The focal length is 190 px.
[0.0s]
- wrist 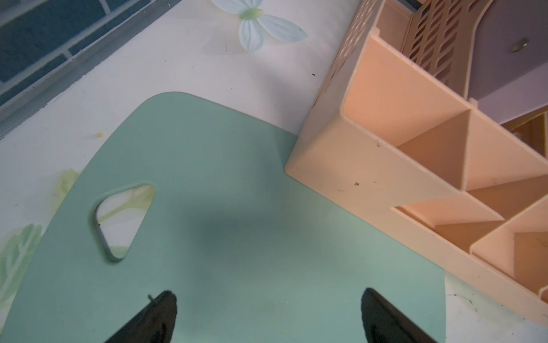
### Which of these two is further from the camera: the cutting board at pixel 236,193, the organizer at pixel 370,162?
cutting board

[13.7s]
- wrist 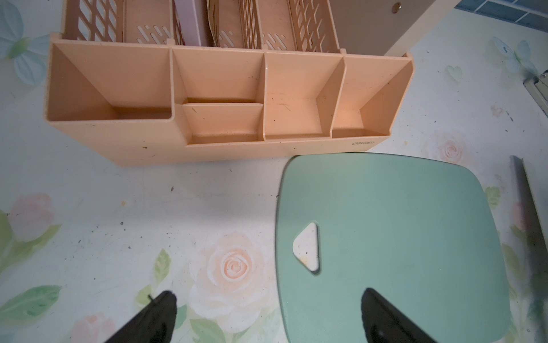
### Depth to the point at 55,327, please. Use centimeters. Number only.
18.0

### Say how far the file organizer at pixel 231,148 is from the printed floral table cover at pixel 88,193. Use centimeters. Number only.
16.0

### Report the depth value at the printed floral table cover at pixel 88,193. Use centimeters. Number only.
20.7

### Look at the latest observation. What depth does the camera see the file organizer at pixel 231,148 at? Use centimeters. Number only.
20.7

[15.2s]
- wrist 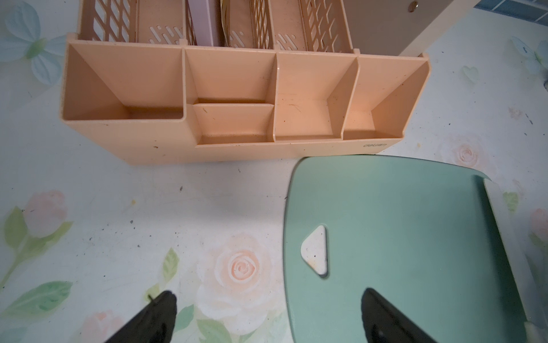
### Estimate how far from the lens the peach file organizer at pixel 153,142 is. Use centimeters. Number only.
17.3

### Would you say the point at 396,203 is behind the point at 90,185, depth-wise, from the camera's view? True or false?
true

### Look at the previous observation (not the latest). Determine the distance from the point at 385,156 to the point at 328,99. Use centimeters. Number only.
13.9

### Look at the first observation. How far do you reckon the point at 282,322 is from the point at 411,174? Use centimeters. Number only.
13.8

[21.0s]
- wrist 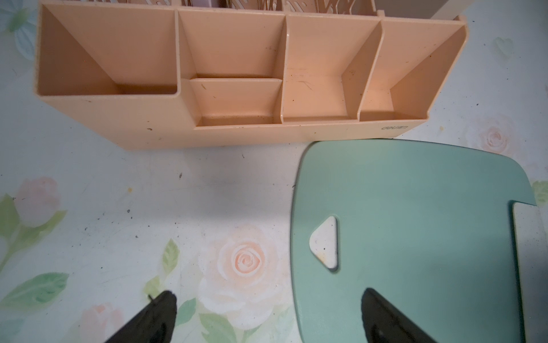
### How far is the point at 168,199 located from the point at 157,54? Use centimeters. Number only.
12.6

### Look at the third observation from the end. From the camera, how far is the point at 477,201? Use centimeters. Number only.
30.7

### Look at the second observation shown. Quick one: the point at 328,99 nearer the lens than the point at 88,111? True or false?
false

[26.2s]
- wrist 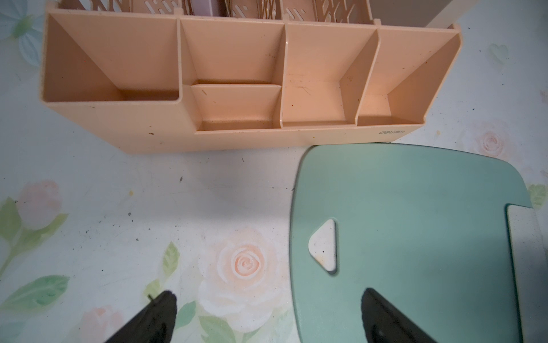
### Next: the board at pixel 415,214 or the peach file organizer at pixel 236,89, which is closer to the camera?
peach file organizer

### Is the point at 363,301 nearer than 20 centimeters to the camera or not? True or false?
true

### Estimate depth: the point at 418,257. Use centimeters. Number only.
23.5

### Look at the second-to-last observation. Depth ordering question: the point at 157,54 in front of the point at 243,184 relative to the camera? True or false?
true

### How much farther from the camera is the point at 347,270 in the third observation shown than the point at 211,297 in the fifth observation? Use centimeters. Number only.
4.0

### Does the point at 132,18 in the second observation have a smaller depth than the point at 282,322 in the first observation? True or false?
false

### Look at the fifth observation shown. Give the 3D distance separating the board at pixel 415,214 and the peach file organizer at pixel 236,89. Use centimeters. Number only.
25.5

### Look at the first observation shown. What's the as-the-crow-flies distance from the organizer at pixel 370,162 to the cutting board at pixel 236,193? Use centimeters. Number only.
10.7

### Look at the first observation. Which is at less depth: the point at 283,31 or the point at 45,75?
point at 45,75

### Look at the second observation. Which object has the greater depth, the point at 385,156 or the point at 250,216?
point at 385,156

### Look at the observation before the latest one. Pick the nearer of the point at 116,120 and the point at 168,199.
point at 116,120

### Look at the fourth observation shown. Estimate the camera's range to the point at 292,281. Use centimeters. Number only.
20.8

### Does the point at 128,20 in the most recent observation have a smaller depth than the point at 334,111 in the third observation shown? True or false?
true

